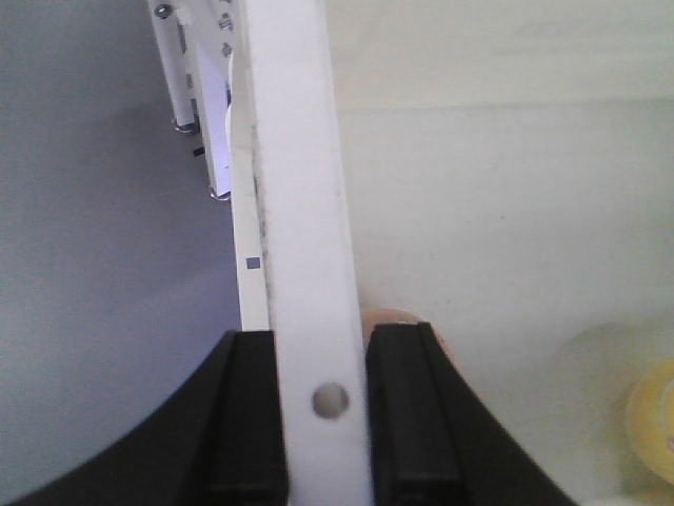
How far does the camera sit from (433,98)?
33.6 centimetres

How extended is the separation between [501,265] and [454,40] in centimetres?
15.1

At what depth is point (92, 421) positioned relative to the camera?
1.136 meters

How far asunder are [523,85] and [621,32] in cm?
6.4

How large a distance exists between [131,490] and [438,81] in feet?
0.952

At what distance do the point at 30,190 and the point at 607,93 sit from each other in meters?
1.212

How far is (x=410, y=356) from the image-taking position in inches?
3.62

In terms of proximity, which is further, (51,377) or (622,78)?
(51,377)

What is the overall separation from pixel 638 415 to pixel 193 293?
1.024 meters

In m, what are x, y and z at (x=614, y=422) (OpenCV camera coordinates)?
(0.182, 0.120, 0.334)

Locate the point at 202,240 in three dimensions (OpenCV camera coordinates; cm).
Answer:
(-29.3, 2.2, 124.3)

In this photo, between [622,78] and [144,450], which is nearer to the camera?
[144,450]

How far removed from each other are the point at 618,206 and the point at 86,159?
117.4cm

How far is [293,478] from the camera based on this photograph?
0.081 meters

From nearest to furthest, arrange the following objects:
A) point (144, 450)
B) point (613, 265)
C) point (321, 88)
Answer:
point (144, 450)
point (321, 88)
point (613, 265)

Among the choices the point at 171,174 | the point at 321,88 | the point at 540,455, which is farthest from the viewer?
the point at 171,174

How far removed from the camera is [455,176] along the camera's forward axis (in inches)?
13.67

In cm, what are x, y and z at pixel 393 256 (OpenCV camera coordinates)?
(4.3, 1.6, 33.2)

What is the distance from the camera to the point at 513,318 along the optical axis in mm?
338

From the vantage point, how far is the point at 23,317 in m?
1.150

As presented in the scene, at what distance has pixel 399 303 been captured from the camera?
1.073 feet

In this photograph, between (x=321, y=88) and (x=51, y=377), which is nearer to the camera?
(x=321, y=88)

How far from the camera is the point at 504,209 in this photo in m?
0.349
